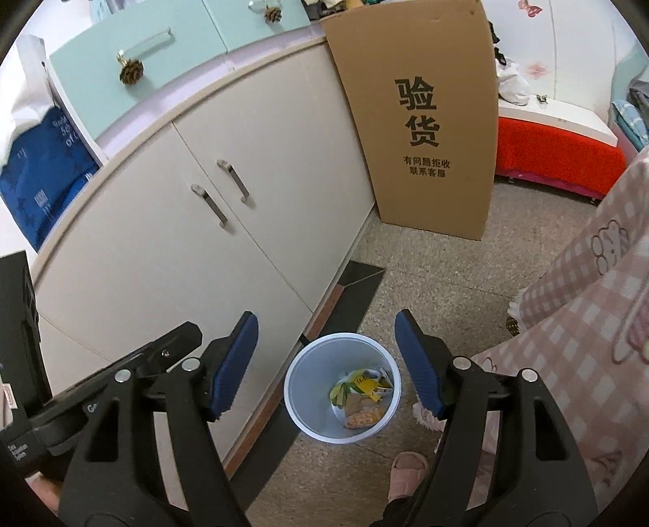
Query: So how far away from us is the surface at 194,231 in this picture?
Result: The depth is 15.9 inches.
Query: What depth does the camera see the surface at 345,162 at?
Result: Roughly 30.0 inches from the viewpoint.
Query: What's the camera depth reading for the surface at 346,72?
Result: Maybe 21.9 inches.
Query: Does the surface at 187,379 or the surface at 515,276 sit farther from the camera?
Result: It would be the surface at 515,276.
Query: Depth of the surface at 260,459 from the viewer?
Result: It's 24.4 inches away.
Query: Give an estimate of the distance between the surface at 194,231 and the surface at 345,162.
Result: It's about 21.2 inches.
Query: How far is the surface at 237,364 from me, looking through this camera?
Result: It's about 3.4 inches away.
